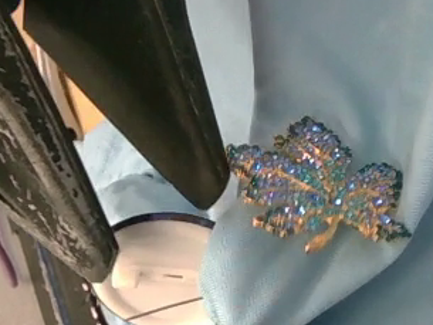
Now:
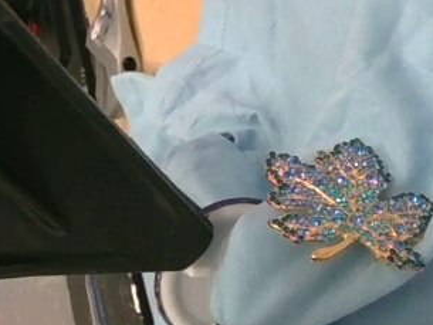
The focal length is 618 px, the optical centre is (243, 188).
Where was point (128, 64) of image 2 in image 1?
[71, 133]
